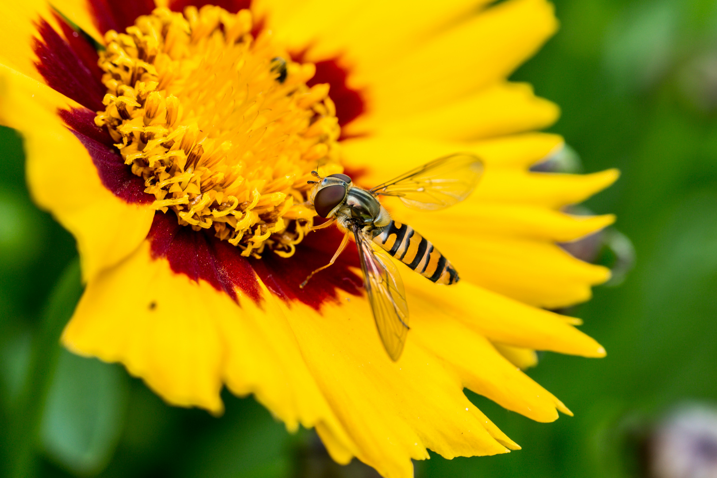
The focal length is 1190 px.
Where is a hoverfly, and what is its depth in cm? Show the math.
Position in the image: (394, 233)
Edge pixels: (388, 355), (416, 167)
Size in the image = sqrt((416 - 388)^2 + (355 - 167)^2) = 190 px
Real size ≈ 1.1 cm
Distance = focal length * real size / size in the image = 1190 * 1.1 / 190 = 6.9 cm
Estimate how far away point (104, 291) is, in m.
0.05
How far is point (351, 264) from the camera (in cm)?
6.8
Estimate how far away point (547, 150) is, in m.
0.07
